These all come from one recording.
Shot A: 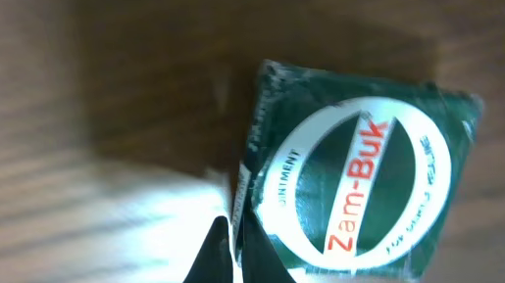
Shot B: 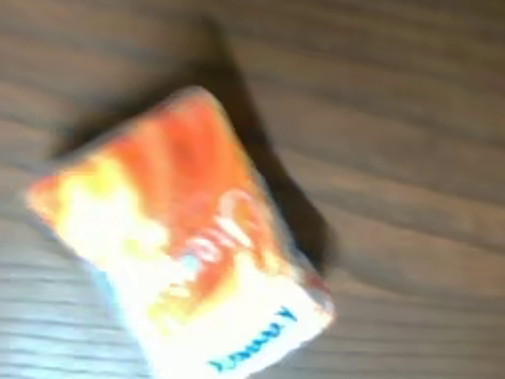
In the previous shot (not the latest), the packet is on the right.
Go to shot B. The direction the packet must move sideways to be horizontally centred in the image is right.
